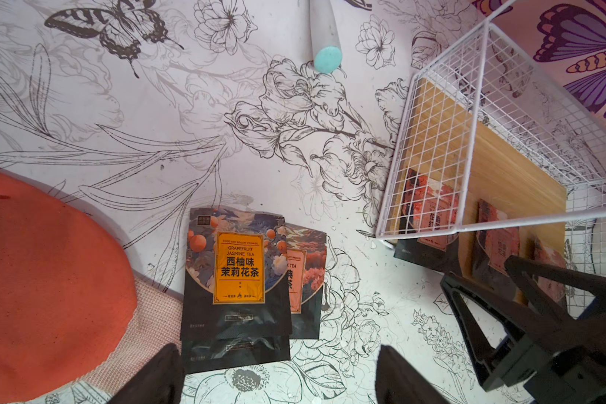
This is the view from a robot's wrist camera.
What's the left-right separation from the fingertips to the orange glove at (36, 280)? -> Approximately 0.148m to the left.
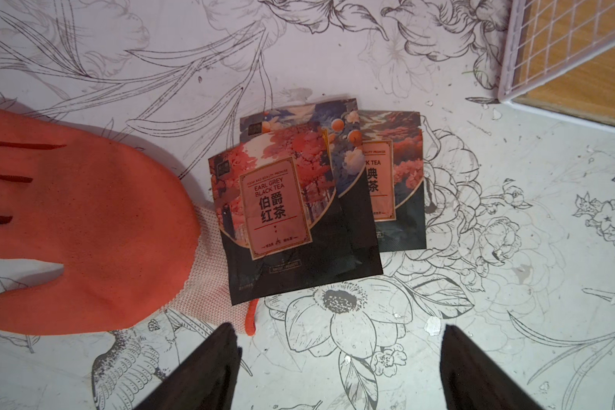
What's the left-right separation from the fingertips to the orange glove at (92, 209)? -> Approximately 0.150m to the left.
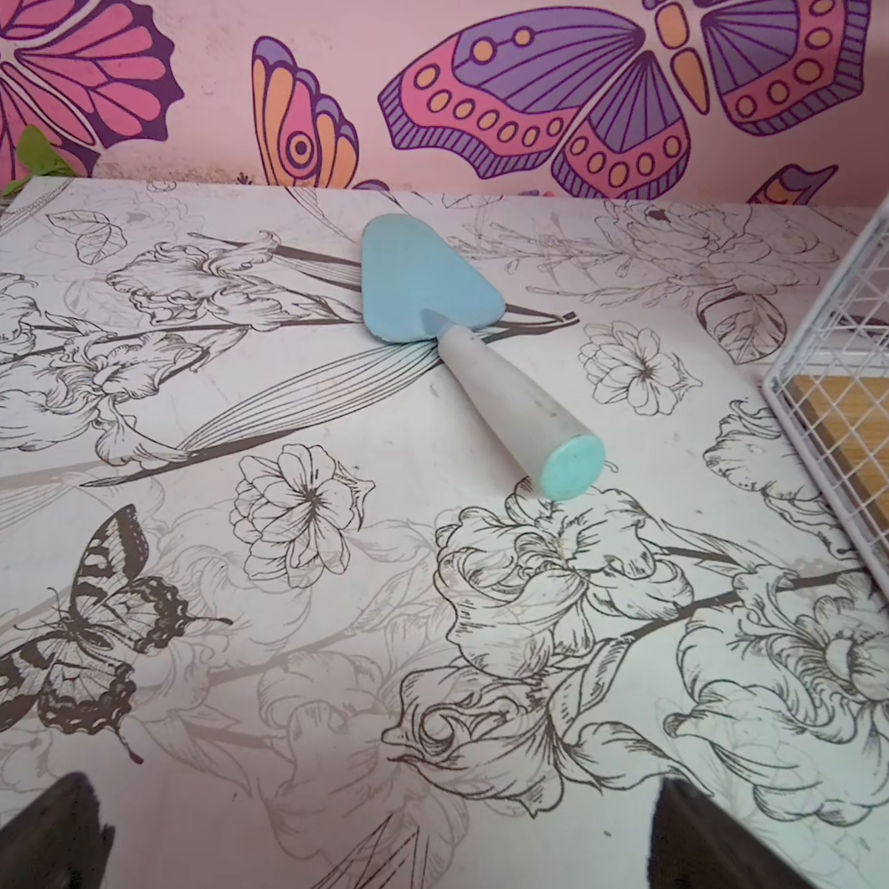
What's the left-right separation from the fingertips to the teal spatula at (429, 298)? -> Approximately 0.026m to the right.
